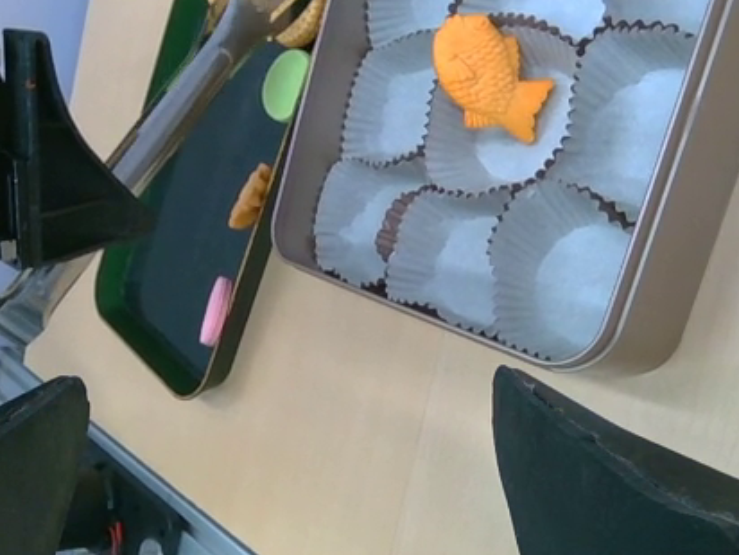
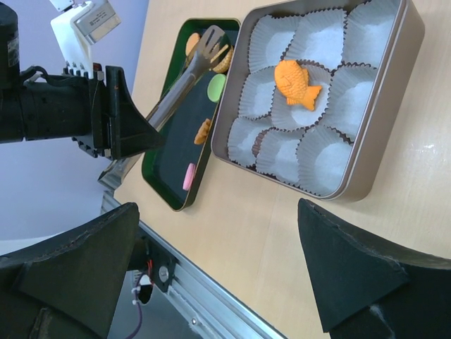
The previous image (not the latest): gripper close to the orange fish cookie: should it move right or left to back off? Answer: left
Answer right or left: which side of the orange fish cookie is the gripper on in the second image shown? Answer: left
